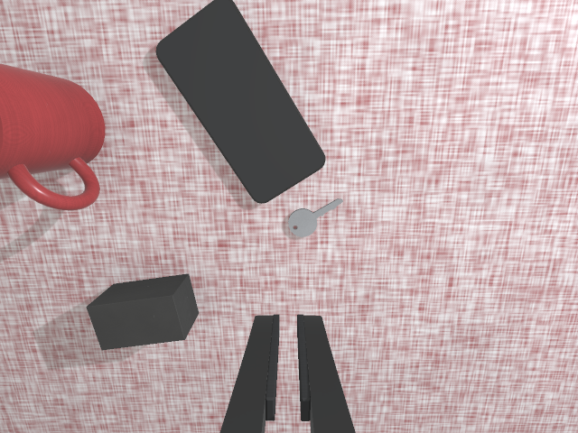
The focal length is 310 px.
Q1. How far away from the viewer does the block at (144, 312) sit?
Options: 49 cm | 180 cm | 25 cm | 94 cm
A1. 25 cm

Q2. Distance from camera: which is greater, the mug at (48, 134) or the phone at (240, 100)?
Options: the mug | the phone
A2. the phone

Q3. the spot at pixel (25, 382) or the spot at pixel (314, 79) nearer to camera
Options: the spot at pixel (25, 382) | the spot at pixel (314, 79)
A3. the spot at pixel (314, 79)

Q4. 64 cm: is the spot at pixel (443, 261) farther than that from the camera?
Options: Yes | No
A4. No

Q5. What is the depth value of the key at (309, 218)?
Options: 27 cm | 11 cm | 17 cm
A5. 27 cm

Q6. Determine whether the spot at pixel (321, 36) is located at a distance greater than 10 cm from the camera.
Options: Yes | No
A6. Yes

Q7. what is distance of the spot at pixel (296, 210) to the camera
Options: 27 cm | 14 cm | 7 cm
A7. 27 cm

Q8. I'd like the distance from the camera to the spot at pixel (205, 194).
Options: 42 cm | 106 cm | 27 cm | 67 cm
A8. 27 cm

